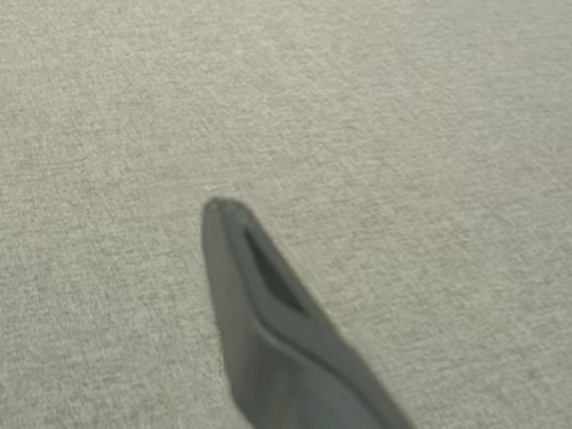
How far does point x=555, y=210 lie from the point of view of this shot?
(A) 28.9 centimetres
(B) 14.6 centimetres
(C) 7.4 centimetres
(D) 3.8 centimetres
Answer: A
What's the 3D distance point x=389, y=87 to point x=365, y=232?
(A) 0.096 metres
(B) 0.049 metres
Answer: A
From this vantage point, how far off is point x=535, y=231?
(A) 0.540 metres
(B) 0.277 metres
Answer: B
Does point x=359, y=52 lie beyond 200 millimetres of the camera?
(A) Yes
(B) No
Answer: A
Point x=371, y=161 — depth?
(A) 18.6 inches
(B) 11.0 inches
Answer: B
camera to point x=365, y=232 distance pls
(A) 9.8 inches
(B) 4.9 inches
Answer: A
